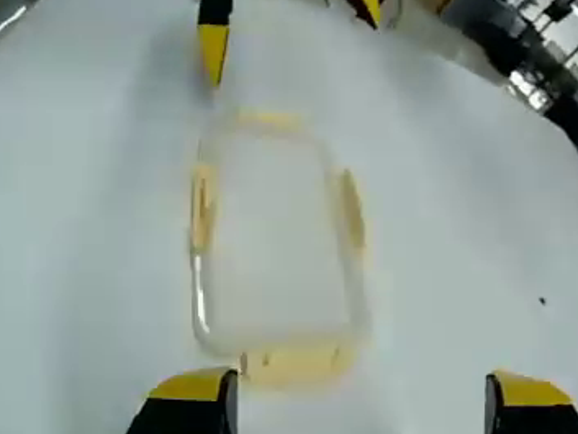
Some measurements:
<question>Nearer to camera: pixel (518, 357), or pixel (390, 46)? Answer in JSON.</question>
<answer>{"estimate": "pixel (518, 357)"}</answer>
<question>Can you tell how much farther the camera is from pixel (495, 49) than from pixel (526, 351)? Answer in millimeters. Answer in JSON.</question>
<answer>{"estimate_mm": 3388}</answer>
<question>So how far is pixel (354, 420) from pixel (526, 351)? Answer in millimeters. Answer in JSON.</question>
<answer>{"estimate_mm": 189}</answer>
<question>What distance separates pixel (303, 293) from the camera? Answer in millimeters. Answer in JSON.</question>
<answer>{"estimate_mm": 208}</answer>
